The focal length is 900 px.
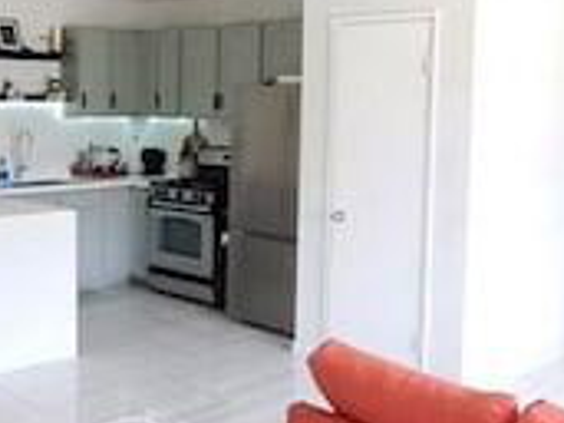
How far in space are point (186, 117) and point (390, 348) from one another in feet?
9.01

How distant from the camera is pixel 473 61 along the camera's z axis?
14.5 ft

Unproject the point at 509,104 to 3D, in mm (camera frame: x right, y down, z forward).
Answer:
(1122, -555, 4746)

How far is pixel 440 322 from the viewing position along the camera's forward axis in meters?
4.73

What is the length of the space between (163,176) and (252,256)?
1497 millimetres

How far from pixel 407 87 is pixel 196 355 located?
6.51ft

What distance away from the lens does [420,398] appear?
238 cm

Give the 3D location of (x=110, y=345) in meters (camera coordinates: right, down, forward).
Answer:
(-1.07, 0.81, 5.48)

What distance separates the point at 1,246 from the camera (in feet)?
15.9

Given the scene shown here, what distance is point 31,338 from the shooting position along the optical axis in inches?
198

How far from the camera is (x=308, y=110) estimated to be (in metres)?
5.12

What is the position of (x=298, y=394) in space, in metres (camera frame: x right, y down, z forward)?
(0.06, 0.94, 4.79)

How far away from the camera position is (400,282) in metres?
4.85

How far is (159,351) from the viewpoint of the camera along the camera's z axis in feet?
17.7

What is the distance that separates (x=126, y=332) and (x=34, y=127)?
2.02m

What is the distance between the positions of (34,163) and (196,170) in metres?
1.28

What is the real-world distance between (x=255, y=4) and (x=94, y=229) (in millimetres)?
2113

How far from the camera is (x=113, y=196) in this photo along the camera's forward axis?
6.95 meters
